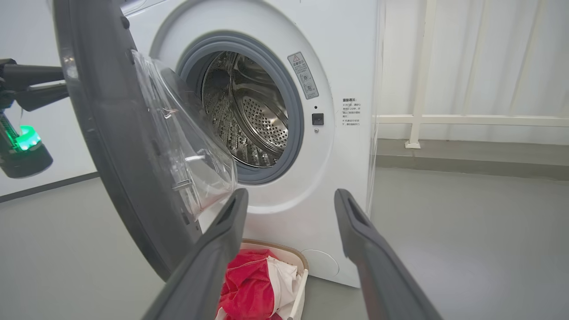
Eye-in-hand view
Q: How much is the distance from point x=391, y=122 to point x=291, y=182 in cm? No need to be exact.
A: 92 cm
Q: Can you tell how far point x=291, y=182 is from the camera in cm? No need to be exact.
A: 50 cm
Q: What's the distance between point x=415, y=170 and point x=118, y=270 in cm? No need to be exact.
A: 135 cm
Q: How far from the camera would you say point x=412, y=111 is in cm? No need to be exact.
A: 113 cm
